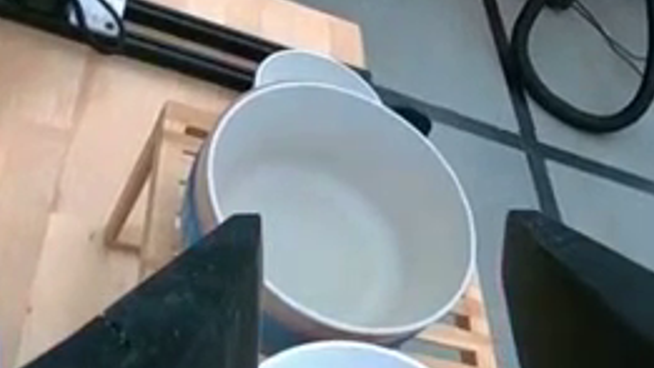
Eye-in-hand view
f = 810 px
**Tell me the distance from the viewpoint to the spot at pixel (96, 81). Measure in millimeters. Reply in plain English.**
In this image, the depth of the spot at pixel (96, 81) is roughly 785 mm.

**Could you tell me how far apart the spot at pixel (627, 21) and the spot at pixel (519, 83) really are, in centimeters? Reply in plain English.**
Taking depth into account, the spot at pixel (627, 21) and the spot at pixel (519, 83) are 95.0 cm apart.

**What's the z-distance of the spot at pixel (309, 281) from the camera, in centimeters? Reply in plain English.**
The estimated depth of the spot at pixel (309, 281) from the camera is 50.2 cm.

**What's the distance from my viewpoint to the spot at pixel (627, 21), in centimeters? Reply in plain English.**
From the viewpoint of this photo, the spot at pixel (627, 21) is 340.6 cm away.

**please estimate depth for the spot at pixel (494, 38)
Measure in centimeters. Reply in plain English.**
Relative to the camera, the spot at pixel (494, 38) sits at a depth of 288.6 cm.

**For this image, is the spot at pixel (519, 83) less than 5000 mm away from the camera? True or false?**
True.

